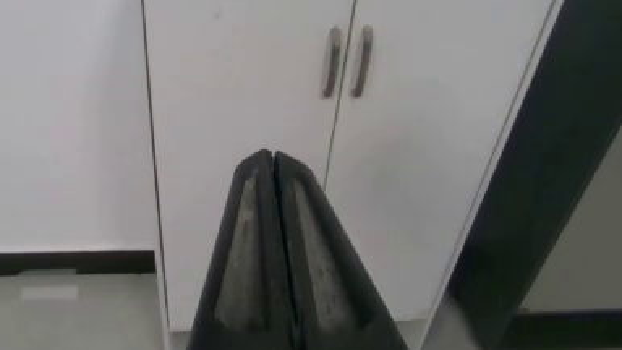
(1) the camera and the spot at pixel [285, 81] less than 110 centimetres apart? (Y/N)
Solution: Y
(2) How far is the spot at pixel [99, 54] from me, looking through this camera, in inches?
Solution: 28.8 inches, roughly.
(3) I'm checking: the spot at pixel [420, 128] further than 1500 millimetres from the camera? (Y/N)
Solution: N
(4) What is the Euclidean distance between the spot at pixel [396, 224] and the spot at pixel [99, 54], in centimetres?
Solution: About 48.4 centimetres.
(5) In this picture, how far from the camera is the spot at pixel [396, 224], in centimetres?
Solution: About 73.9 centimetres from the camera.
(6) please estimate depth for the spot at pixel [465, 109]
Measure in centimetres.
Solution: Maybe 64.6 centimetres.
